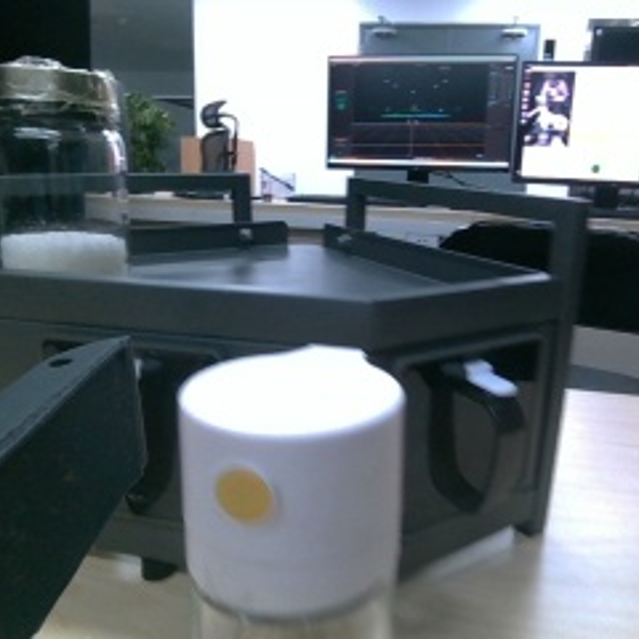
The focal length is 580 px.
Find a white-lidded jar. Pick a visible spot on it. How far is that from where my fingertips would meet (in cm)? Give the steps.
Where the fingertips would meet: pixel (414, 353), depth ≈ 11.2 cm
White-lidded jar: pixel (288, 416), depth ≈ 12.2 cm
Ahead = object depth − fingertip depth = 12.2 − 11.2 = 1.0 cm
Right of the fingertips ≈ -2.6 cm
Down from the fingertips ≈ 1.4 cm
Straight-line distance = √(ahead² + right² + down²) = √(1.0² + (-2.6)² + 1.4²) = 3.1 cm
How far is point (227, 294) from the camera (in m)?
0.201
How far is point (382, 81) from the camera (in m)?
1.895
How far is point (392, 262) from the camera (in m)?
0.358
